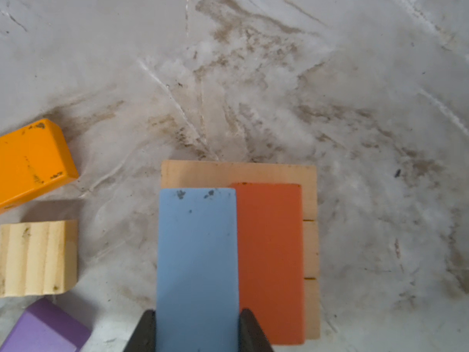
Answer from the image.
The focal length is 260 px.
### Passing an item from the spot of the orange-red block at (270, 258) to the spot of the light blue block at (196, 266), which image direction does it move: right or left?
left

### If the wrist turned the camera away from the orange block at (0, 174), would it be turning right or left?
right

### Suppose I flip the picture like a mirror. Where does the orange-red block at (270, 258) land relative to the light blue block at (196, 266): right or left?
left

